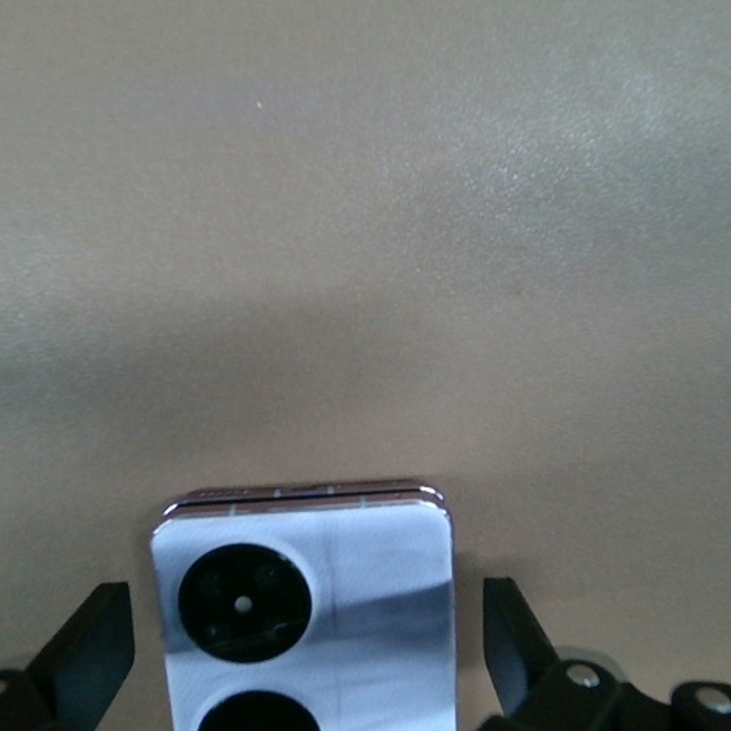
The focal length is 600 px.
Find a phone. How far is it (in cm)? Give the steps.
Location: (301, 609)
Endpoints: (161, 617), (452, 609)
Size in the image = sqrt((452 - 161)**2 + (617 - 609)**2) = 291 px
Real size ~ 7.0 cm
Depth = focal length * real size / size in the image = 600 * 7.0 / 291 = 14.4 cm
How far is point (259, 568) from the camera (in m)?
0.139
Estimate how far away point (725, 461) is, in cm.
15.5
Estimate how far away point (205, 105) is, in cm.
13.8
